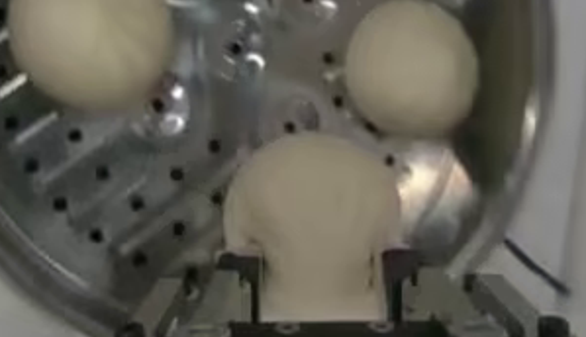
distance from camera to the surface at x=155, y=263 (millimeters): 320
the surface at x=165, y=67 z-depth (millimeters): 299
depth to the surface at x=467, y=236 (millimeters): 315
the surface at x=114, y=44 distance from lens (millimeters): 275
viewer distance to the surface at x=144, y=236 (millimeters): 321
the surface at x=418, y=36 camera depth (millimeters): 320
